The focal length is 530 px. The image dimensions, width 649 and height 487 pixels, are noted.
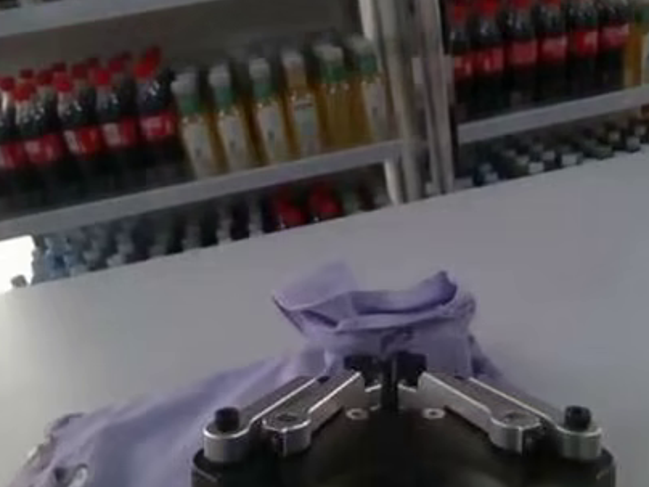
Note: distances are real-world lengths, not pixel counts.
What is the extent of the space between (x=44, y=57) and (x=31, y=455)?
1205 mm

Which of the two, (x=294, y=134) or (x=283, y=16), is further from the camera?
(x=283, y=16)

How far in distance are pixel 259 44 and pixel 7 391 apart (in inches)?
42.88

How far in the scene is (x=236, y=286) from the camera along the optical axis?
48.1cm

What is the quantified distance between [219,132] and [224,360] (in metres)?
0.757

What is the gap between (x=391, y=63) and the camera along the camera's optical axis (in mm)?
1040

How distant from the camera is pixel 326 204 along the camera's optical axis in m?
1.146

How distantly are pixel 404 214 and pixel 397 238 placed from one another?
0.185 ft

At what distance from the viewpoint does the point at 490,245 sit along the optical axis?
470mm

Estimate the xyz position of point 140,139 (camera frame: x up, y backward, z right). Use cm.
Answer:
(20.4, -104.7, -35.7)

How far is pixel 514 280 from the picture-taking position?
1.361 feet

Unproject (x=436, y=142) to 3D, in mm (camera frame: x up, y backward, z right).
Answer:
(193, -991, 214)

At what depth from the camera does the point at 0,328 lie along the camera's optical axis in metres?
0.484

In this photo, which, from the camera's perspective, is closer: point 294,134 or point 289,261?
point 289,261

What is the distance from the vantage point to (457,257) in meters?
0.462

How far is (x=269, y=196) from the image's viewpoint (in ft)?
4.202

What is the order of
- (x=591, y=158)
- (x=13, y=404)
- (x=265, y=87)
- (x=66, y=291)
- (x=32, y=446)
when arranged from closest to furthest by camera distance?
(x=32, y=446), (x=13, y=404), (x=66, y=291), (x=265, y=87), (x=591, y=158)

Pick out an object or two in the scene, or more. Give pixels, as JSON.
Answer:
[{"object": "shirt", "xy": [368, 314]}]
